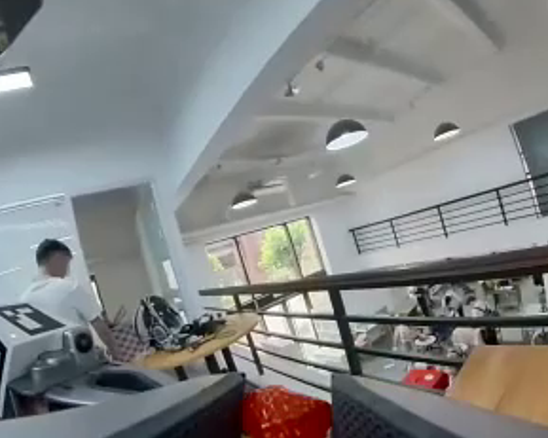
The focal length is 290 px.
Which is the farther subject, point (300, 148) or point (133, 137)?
point (300, 148)

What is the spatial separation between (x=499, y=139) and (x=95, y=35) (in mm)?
5747

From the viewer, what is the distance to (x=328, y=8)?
98.7cm

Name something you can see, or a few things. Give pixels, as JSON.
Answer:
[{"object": "red strawberry", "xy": [285, 437]}]

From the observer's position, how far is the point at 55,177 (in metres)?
2.330

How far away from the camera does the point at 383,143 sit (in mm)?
6020

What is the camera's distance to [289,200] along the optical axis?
19.800 ft

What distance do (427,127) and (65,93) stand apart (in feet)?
18.740

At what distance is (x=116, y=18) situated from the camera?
1.931m

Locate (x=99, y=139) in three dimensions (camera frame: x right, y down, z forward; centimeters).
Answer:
(-169.9, -80.7, 259.0)

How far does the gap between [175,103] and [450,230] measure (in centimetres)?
529.5

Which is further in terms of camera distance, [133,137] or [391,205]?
[391,205]

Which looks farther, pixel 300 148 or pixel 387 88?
pixel 300 148

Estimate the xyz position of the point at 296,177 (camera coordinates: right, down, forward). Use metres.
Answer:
(0.502, -0.936, 6.422)

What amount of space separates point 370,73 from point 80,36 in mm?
3637

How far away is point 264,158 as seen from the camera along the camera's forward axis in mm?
5879

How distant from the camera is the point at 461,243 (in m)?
4.983

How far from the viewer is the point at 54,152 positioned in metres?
2.372
